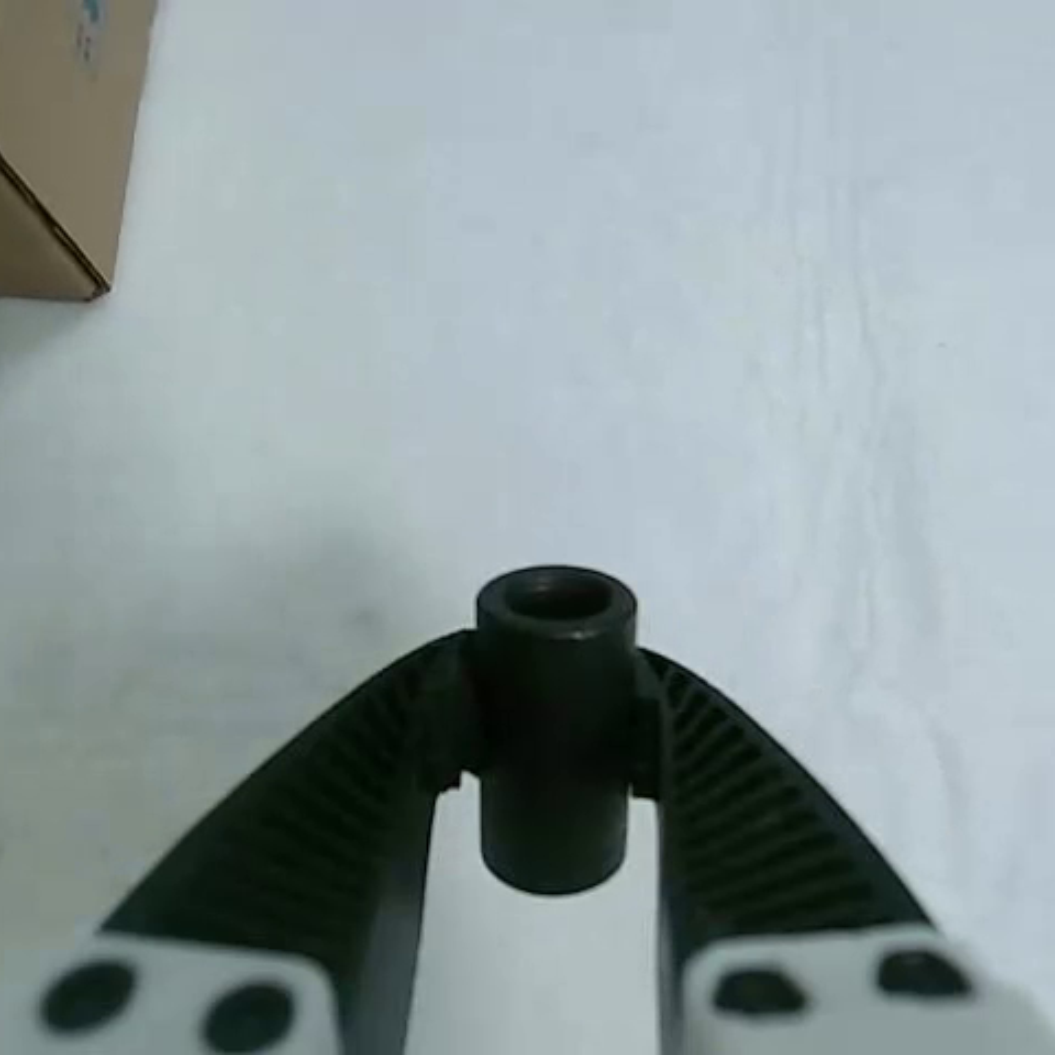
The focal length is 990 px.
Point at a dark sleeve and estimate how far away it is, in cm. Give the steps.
Location: (559, 737)
Edge pixels: (557, 565), (571, 892)
Apparent size = √((571 − 557)² + (892 − 565)²) = 327 px
Physical size ≈ 4.4 cm
Depth = focal length × physical size ÷ apparent size = 990 × 4.4 ÷ 327 = 13.3 cm
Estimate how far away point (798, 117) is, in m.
0.218
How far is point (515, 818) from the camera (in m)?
0.129
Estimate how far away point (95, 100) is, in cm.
19.3
